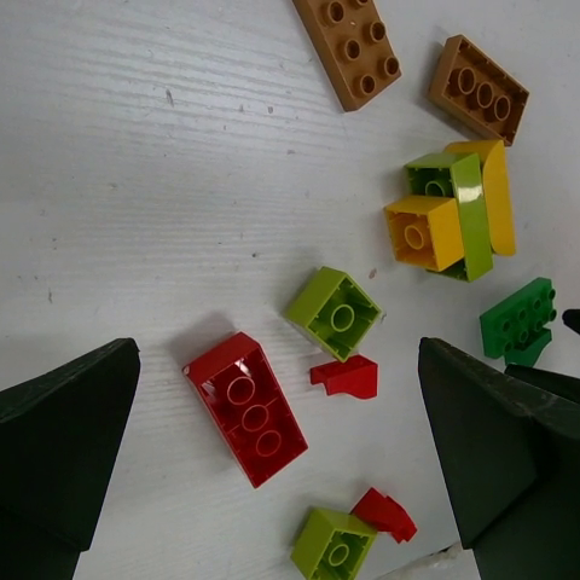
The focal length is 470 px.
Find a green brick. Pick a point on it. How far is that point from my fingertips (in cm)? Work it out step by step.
Where the fingertips would meet: pixel (274, 348), depth ≈ 14.9 cm
Green brick: pixel (331, 308), depth ≈ 21.6 cm
Ahead = object depth - fingertip depth = 21.6 - 14.9 = 6.7 cm
Right of the fingertips ≈ 2.3 cm
Down from the fingertips ≈ -1.1 cm
Distance = sqrt(ahead^2 + right^2 + down^2) = sqrt(6.7^2 + 2.3^2 + (-1.1)^2) = 7.2 cm
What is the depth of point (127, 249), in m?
0.18
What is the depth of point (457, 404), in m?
0.12
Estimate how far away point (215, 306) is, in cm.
20.9
